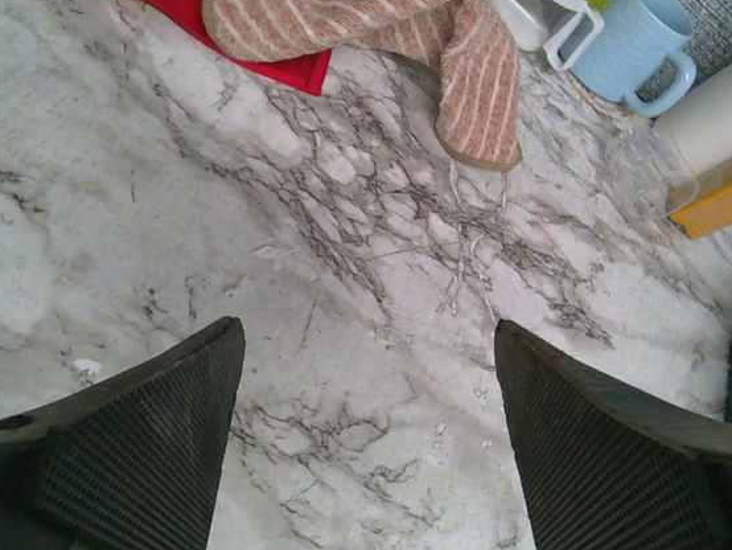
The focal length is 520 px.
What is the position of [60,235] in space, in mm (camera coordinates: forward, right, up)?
(247, -146, 19)

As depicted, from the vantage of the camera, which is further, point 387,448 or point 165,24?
point 165,24

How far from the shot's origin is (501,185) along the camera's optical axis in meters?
0.409

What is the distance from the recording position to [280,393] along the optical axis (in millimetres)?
268

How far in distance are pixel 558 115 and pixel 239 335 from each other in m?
0.438

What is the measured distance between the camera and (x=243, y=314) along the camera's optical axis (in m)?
0.274

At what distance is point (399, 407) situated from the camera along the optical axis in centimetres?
29.6

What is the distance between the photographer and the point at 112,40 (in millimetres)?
298

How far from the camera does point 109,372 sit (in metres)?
0.235

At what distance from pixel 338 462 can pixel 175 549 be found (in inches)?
6.94

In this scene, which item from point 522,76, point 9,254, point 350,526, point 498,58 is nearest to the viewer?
point 9,254

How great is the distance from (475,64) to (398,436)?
255mm

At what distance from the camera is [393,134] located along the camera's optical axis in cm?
37.4

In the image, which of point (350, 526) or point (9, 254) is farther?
point (350, 526)

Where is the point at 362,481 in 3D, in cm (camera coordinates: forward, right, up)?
(27.0, -0.2, -10.8)

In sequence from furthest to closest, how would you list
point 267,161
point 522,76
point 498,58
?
point 522,76
point 498,58
point 267,161

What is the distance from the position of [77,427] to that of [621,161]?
507 millimetres

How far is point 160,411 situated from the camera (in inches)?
3.60

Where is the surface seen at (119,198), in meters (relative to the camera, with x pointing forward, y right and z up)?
(0.266, -0.127, 0.039)

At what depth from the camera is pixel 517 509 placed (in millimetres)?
307

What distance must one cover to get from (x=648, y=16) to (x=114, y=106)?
44.4 centimetres

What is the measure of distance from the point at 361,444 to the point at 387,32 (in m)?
0.277
